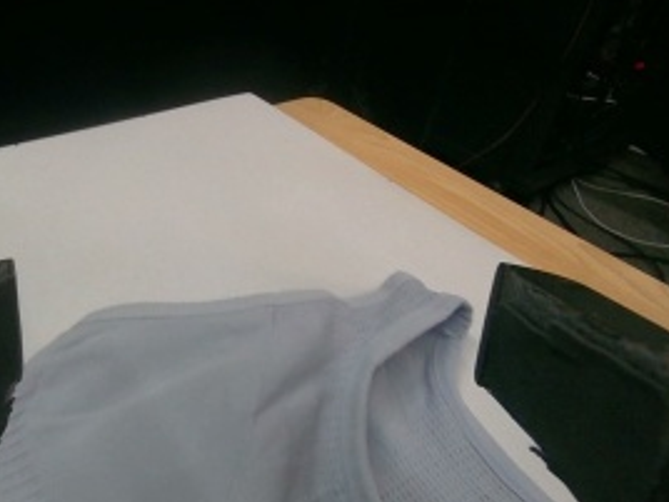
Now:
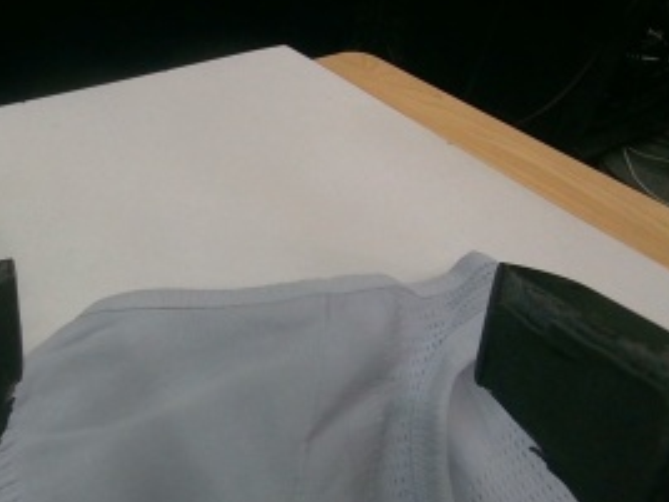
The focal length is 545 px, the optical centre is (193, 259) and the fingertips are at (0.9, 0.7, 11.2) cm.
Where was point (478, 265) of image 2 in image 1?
[401, 282]
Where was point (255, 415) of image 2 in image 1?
[215, 398]
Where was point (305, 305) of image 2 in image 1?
[256, 314]
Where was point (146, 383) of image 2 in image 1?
[130, 377]
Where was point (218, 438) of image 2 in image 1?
[186, 416]
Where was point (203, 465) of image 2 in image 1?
[174, 437]
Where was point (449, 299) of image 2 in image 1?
[375, 309]
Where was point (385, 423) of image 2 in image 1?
[319, 405]
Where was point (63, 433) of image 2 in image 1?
[64, 416]
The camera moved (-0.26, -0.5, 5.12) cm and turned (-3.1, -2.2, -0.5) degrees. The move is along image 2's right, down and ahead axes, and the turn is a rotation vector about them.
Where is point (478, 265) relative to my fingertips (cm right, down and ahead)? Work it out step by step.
In image 1: (401, 282)
Lens distortion: small
With the camera's turn undone = (401, 282) rotated by (3.1, 2.2, 0.5) degrees = (425, 255)
Parallax in x = 425 - 478 = -53 px
Pixels from centre = 425 - 193 = 232 px
Depth = (focal length × move right - pixels from centre × move ahead) / parallax = (545 × (-0.26) - 232 × 5.12) / (-53) = (-141.7 - 1187.84) / (-53) = -1329.54 / (-53) = 25.1 cm
Right of the camera = (x - centre x) × depth / focal length = (478 - 193) × 25.1 / 545 = 13.1 cm
Down from the camera = (y - centre y) × depth / focal length = (265 - 259) × 25.1 / 545 = 0.3 cm
Offset = (right, down, depth) - fingertips = (13.1, 0.3, 25.1) - (0.9, 0.7, 11.2) = (12.2, -0.4, 13.9) cm
Between the fingers? no
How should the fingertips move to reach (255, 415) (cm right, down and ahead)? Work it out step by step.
In image 1: (215, 398)
Lens distortion: small
With the camera's turn undone = (215, 398) rotated by (3.1, 2.2, 0.5) degrees = (235, 368)
Parallax in y = 368 - 415 = -47 px
Pixels from centre = 368 - 259 = 109 px
Depth = (focal length × move down - pixels from centre × move ahead) / parallax = (545 × (-0.5) - 109 × 5.12) / (-47) = (-272.5 - 558.08) / (-47) = -830.58 / (-47) = 17.7 cm
Right of the camera = (x - centre x) × depth / focal length = (255 - 193) × 17.7 / 545 = 2.0 cm
Down from the camera = (y - centre y) × depth / focal length = (415 - 259) × 17.7 / 545 = 5.1 cm
Offset = (right, down, depth) - fingertips = (2.0, 5.1, 17.7) - (0.9, 0.7, 11.2) = (1.1, 4.4, 6.5) cm
Between the fingers? no
